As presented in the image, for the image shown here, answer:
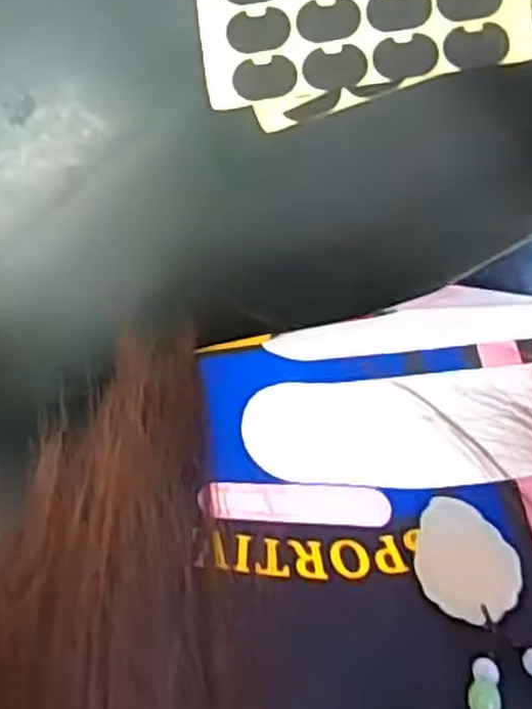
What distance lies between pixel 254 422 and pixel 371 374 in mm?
41

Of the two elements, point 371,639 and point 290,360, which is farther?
point 290,360

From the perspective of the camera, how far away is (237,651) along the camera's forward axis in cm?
19.7

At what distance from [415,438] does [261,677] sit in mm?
82

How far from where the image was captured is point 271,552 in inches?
8.64

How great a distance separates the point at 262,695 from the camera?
0.629 feet

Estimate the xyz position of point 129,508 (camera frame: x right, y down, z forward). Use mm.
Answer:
(-37, 39, 219)

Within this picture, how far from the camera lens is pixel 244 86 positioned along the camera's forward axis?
34.3cm

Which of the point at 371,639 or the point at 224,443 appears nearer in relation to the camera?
the point at 371,639

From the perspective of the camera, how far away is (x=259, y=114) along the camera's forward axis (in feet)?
1.144

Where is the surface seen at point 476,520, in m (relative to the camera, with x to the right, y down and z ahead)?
(0.052, 0.039, 0.226)

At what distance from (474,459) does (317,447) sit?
4.2 cm

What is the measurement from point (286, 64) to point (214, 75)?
0.111 feet

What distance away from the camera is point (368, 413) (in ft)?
0.819

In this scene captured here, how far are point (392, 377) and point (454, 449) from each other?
28 millimetres

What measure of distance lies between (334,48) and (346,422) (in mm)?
184

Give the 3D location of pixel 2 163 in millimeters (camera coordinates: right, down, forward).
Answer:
(-127, -91, 354)

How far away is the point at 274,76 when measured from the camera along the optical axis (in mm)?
343

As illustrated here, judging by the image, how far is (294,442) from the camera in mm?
242

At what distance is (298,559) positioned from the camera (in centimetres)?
22.0
